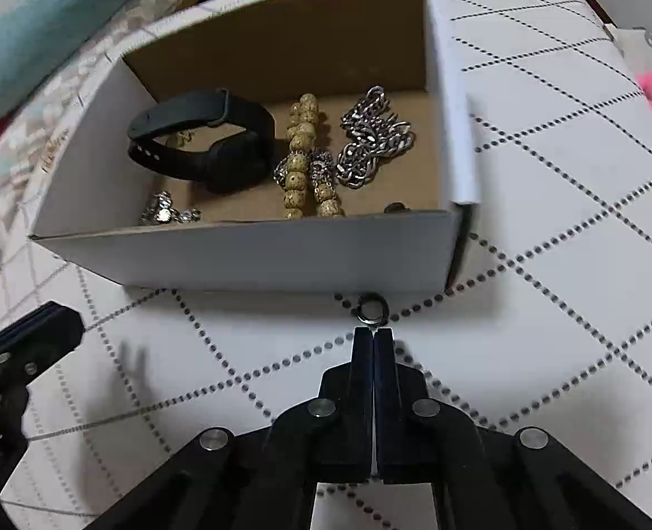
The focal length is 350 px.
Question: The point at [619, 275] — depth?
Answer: I'd say 0.112 m.

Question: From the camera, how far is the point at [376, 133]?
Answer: I'd say 0.161 m.

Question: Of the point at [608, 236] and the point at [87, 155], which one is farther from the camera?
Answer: The point at [87, 155] is farther.

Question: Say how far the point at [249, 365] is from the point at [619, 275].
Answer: approx 0.169 m

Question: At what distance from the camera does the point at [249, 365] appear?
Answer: 0.146 m or so.

